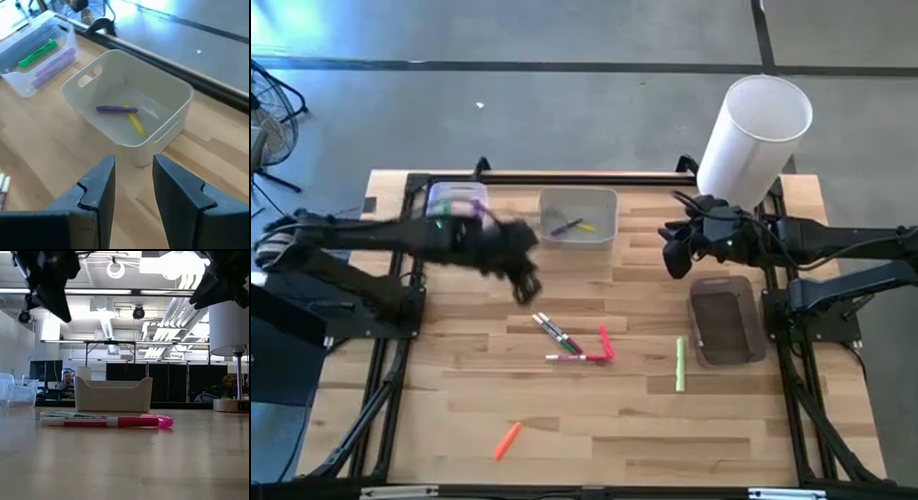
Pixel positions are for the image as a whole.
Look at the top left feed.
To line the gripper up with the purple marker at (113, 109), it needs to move 1.4 centimeters to the left.
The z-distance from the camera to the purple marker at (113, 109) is 43.0 centimeters.
